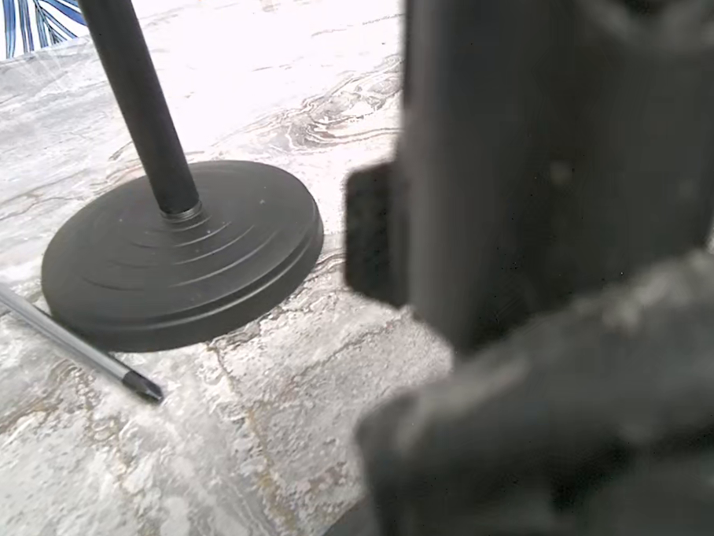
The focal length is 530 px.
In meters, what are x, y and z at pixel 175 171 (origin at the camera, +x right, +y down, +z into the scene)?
(-0.072, -0.039, 0.246)

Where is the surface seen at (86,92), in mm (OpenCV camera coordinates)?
(-184, -119, 431)

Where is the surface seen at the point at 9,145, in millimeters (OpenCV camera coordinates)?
(-200, -71, 377)

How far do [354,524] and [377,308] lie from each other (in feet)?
0.387

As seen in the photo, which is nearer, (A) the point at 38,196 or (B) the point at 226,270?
(B) the point at 226,270

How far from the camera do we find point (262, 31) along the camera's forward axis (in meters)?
0.514

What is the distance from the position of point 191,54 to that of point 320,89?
0.438 feet

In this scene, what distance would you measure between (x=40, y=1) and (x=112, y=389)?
1.459 feet

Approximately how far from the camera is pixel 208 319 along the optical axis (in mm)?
225

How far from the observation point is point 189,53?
481mm

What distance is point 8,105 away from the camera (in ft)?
1.382

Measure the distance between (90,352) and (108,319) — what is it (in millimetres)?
12

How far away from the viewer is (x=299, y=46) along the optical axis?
1.574ft

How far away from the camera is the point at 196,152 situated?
13.74 inches

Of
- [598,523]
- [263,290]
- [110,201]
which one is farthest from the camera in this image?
[110,201]

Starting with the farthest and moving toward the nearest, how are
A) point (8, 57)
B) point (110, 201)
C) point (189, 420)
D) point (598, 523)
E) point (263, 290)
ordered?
point (8, 57) → point (110, 201) → point (263, 290) → point (189, 420) → point (598, 523)

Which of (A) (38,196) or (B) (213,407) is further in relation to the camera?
(A) (38,196)

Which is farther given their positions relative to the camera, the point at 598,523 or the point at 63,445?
the point at 63,445

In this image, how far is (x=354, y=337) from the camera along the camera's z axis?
0.217 meters

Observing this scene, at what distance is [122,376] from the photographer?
215mm

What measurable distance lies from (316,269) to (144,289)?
2.58 inches

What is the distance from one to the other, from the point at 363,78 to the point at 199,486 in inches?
12.38

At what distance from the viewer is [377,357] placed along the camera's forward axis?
0.683 feet
